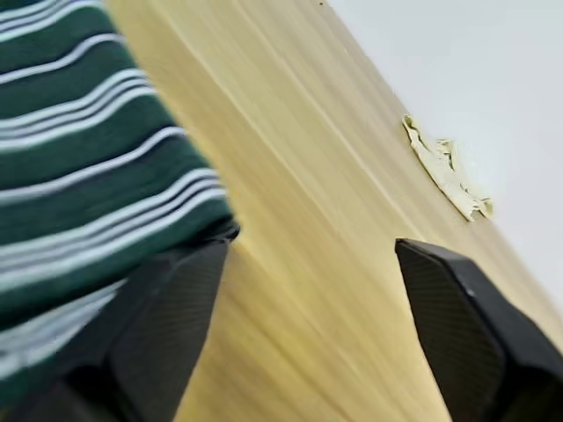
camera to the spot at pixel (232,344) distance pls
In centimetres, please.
9.9 cm
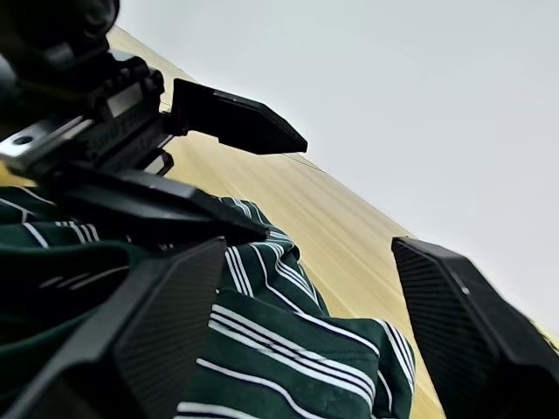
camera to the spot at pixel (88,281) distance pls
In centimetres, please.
14.8 cm
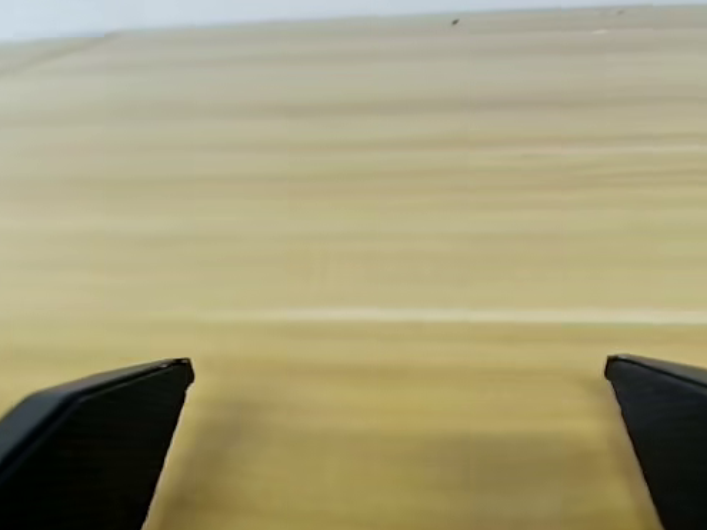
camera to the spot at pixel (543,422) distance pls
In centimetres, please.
9.8 cm
